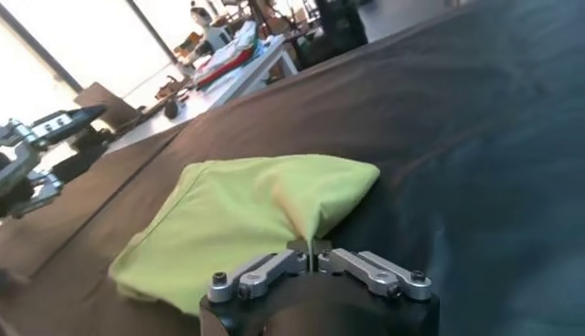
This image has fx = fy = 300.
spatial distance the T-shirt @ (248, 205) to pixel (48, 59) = 3.90 m.
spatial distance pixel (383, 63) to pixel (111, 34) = 4.16 m.
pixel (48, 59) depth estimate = 3.06 m.
